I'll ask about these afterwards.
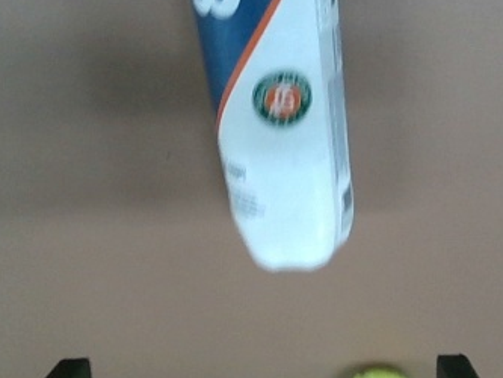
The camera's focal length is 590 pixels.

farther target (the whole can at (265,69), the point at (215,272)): the point at (215,272)
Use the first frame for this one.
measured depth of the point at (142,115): 0.383 m
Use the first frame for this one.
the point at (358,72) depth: 0.348 m
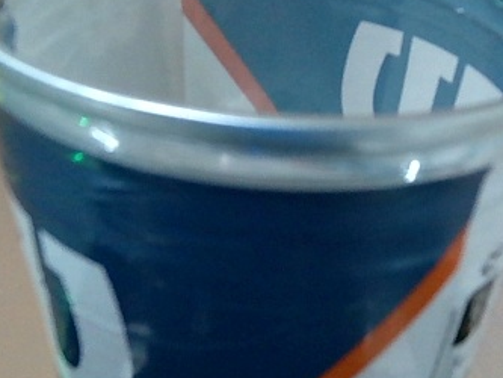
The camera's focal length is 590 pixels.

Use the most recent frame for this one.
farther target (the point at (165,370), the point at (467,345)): the point at (467,345)
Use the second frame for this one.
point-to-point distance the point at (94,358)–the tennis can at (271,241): 0.032 m
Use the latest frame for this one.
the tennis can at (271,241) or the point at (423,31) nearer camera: the tennis can at (271,241)
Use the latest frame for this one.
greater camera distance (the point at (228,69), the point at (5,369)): the point at (5,369)
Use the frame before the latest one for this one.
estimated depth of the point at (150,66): 0.362 m
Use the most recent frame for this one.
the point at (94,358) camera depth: 0.087 m
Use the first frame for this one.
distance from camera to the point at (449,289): 0.440 m
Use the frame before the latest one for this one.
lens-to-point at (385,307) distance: 0.458 m
